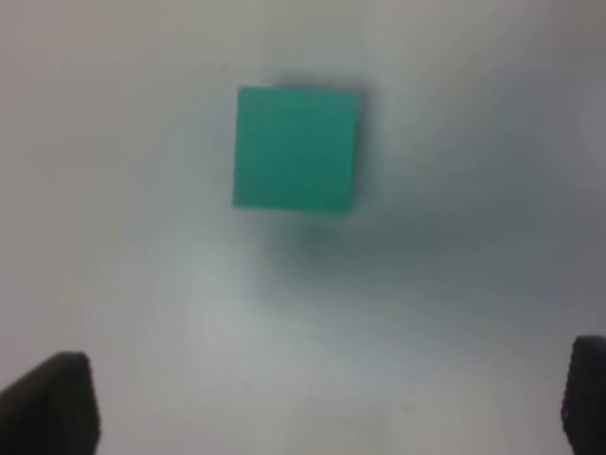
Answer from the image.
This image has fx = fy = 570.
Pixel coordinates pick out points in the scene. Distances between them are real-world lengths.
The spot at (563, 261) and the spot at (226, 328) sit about 117 mm from each other.
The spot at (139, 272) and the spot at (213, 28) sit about 90 mm from each other.
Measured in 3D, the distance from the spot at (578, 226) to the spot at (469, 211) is 35 mm.
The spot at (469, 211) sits 194 mm from the camera.
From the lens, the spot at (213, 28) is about 201 mm away.
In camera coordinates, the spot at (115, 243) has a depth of 207 mm.
